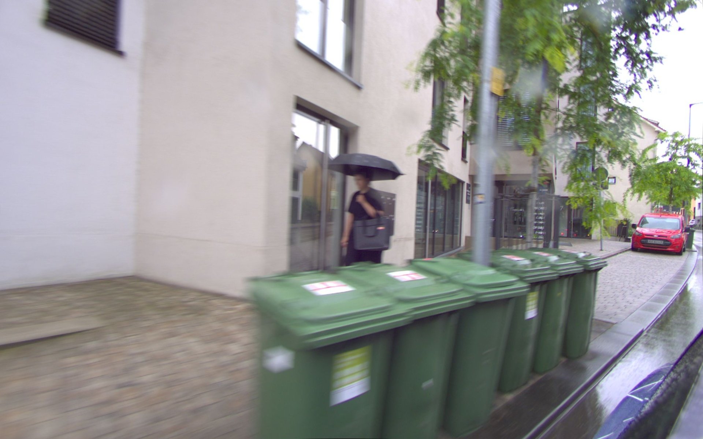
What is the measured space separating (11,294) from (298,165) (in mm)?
4964

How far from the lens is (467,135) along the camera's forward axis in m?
5.52

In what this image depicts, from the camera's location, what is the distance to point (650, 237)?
16159 mm

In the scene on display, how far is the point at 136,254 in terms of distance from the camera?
6.11 m

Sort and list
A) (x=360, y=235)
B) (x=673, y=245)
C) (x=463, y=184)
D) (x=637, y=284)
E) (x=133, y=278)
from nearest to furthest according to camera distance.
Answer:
(x=360, y=235)
(x=133, y=278)
(x=637, y=284)
(x=463, y=184)
(x=673, y=245)

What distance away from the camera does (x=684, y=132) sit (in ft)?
63.0

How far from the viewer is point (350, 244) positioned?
4.76 metres

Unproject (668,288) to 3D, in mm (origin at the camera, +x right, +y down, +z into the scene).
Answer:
(7007, 1541, 7914)

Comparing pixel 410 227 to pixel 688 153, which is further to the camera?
pixel 688 153

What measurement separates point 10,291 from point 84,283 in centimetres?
80

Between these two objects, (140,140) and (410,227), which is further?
(410,227)

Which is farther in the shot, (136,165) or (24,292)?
(136,165)

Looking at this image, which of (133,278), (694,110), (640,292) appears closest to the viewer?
(133,278)

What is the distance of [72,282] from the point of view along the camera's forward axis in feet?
17.4

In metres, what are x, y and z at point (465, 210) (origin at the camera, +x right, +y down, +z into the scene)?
(4.71, -0.18, 14.40)

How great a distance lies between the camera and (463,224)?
1435cm

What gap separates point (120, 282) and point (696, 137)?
87.0 feet

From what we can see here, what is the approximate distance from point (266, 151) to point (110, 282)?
3.18 meters

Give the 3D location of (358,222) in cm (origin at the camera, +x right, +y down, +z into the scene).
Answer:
(15, 10, 463)

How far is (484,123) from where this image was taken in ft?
9.69

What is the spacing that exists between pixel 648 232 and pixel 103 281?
20.3 metres

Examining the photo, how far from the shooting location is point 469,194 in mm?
14920

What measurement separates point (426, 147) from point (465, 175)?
32.3ft
